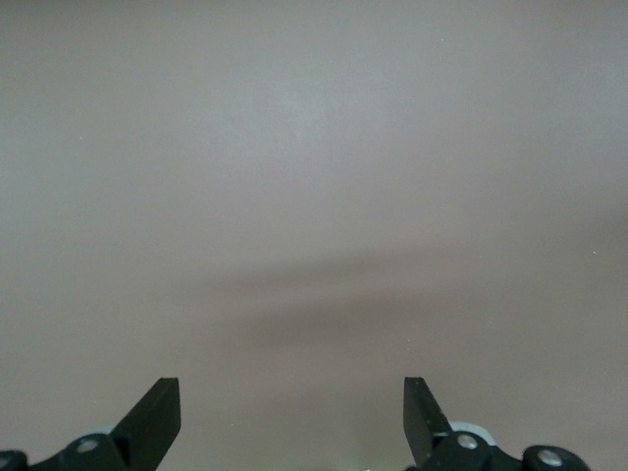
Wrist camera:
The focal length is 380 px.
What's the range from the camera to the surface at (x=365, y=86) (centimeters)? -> 57.3 cm
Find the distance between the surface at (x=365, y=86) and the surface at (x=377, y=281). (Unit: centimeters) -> 30.5 cm
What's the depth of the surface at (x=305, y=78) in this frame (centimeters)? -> 56.9 cm
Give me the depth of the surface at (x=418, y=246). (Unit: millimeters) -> 616 mm
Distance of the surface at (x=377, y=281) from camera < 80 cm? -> yes
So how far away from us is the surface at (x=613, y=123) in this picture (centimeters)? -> 58.5 cm
